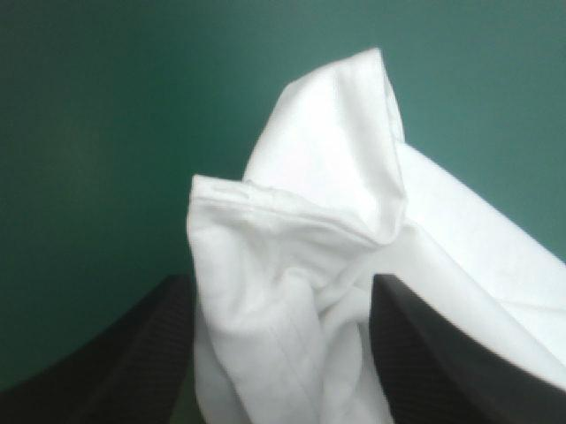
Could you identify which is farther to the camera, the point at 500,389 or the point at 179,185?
the point at 179,185

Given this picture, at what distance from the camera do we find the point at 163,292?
0.102 m

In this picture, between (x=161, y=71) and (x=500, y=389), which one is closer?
(x=500, y=389)

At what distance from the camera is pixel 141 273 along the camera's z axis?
182mm

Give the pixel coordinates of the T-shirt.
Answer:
(302, 221)

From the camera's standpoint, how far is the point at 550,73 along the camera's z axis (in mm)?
179

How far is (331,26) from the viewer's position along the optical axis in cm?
19.1

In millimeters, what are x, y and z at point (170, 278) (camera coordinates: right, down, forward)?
(-28, 23, 112)

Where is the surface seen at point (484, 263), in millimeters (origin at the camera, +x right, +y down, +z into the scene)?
(76, 27, 163)

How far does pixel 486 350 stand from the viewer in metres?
0.081

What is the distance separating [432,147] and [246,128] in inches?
3.06

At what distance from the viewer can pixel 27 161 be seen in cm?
19.5

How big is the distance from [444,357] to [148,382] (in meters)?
0.056

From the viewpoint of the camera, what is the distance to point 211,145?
0.188 meters

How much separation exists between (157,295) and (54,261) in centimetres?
10.9

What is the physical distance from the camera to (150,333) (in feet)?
0.286

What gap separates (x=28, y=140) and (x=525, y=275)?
8.33 inches
